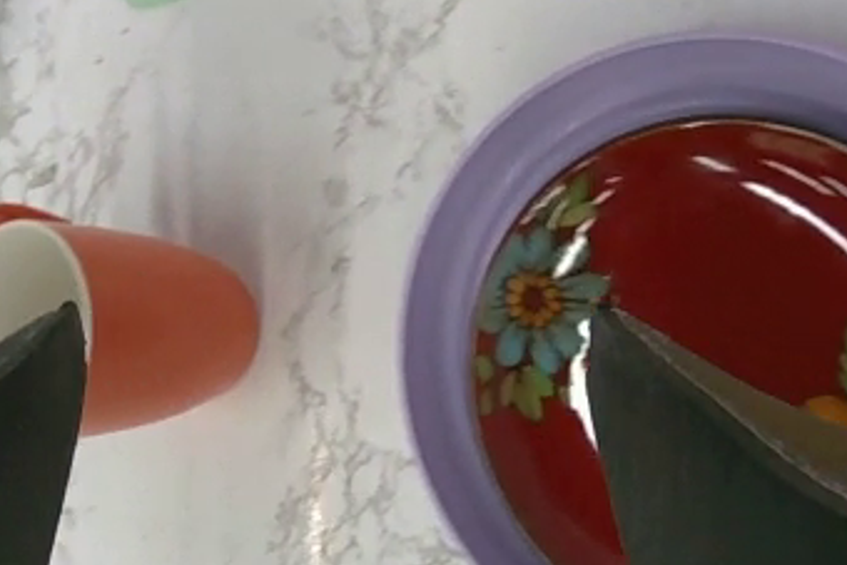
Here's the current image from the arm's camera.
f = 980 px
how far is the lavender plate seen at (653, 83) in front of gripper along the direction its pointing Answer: 148 millimetres
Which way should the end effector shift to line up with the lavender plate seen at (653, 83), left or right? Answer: Right
